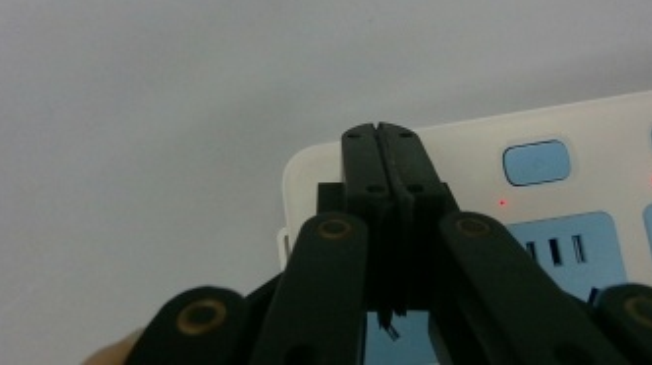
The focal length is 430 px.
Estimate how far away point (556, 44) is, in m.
0.155
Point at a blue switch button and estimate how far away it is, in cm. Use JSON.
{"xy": [537, 163], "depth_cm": 12.1}
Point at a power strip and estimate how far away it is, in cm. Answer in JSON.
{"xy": [615, 179], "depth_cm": 11.8}
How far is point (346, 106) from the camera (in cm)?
15.9
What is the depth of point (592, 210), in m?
0.118
